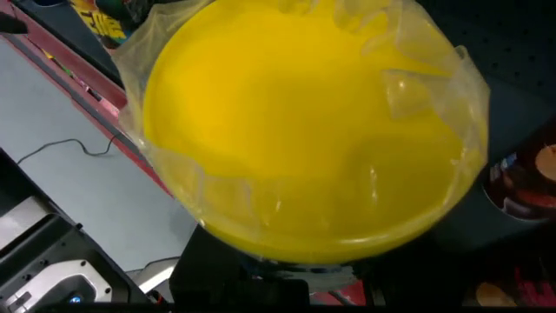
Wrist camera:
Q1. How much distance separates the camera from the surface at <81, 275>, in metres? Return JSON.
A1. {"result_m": 0.41}

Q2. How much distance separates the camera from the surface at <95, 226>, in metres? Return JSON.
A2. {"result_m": 1.28}

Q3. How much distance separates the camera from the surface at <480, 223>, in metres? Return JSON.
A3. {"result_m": 0.26}

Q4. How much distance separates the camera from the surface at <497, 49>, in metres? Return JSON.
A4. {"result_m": 0.33}

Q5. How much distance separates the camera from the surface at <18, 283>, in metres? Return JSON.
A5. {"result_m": 0.41}

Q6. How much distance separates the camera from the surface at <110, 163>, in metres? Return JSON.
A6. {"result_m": 1.38}

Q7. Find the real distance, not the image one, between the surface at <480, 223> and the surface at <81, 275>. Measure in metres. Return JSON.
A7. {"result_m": 0.50}

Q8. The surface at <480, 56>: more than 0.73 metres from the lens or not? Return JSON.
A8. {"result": false}

